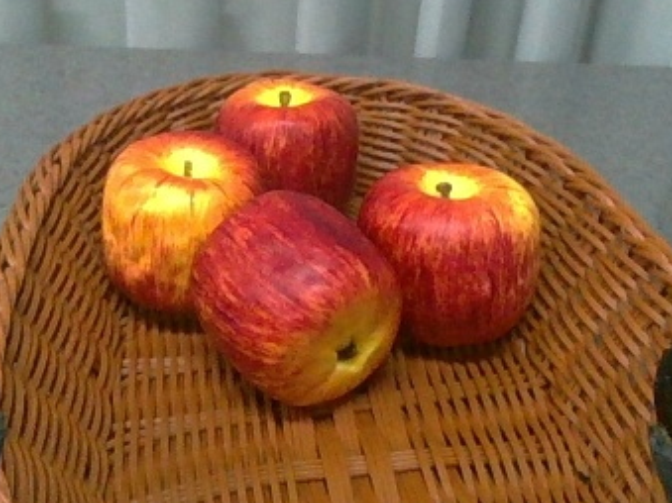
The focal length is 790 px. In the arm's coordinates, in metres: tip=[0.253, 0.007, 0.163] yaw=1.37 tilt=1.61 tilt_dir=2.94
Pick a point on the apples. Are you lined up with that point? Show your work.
Apples: pixel (300, 232)
Going straight down, the gripper lands: below the image
Gap right in the image ≈ 0.012 m
Gap up in the image ≈ 0.151 m
Image right, in the arm's axes = (cos(yaw), sin(yaw)) = (cos(1.37), sin(1.37)) = (0.199, 0.980)
Image up, in the arm's axes = (-sin(yaw), cos(yaw)) = (-0.980, 0.199)
Move = gap right * image right + gap up * image up = 0.012 * (0.199, 0.980) + 0.151 * (-0.980, 0.199) = (-0.146, 0.042) m
New position = tip + move = (0.253, 0.007) + (-0.146, 0.042) = (0.107, 0.049) m
Distance to move = sqrt((-0.146)^2 + 0.042^2) = 0.152 m
Lined up (within 0.02 m)? 0.152 >= 0.02, so no
